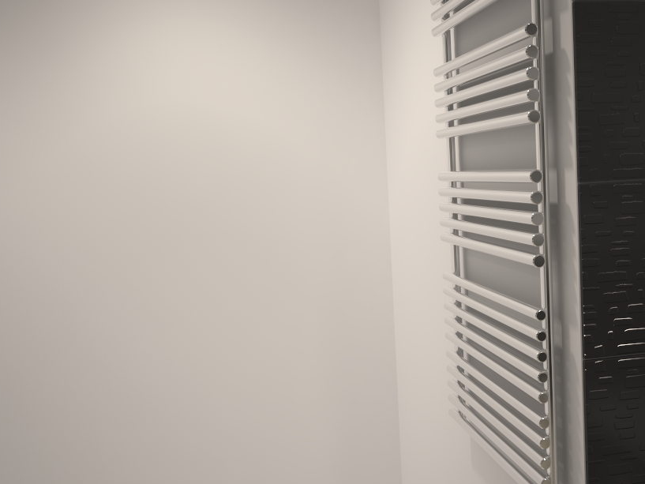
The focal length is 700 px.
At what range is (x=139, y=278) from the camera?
84.8 inches

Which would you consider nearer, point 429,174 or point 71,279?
point 429,174

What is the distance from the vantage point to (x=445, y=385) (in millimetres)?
1806

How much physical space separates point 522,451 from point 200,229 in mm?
1195

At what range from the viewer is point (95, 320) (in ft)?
7.04

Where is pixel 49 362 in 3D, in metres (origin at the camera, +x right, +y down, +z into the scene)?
(-0.82, 0.36, 2.13)

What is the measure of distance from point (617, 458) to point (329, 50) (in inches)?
58.6

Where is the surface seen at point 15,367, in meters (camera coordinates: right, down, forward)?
(-0.91, 0.37, 2.12)

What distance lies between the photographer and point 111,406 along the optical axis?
7.13 ft

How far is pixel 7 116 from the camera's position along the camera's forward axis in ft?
6.73

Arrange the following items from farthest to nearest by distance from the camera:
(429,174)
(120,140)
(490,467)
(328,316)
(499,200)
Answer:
(328,316), (120,140), (429,174), (490,467), (499,200)

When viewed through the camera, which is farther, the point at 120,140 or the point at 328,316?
the point at 328,316

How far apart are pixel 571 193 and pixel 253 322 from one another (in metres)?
1.32

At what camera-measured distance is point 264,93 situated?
85.0 inches

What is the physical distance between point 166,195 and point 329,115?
563mm

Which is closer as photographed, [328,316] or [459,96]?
[459,96]

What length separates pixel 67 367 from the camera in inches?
84.4

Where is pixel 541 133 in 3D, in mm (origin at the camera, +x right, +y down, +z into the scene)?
(356, -176, 1122)

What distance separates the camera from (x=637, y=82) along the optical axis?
1073 millimetres

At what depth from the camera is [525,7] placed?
1.20 metres

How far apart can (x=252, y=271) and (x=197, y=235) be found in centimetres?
20

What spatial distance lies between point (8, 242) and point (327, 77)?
3.53 feet

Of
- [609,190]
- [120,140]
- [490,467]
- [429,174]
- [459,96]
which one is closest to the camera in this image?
[609,190]
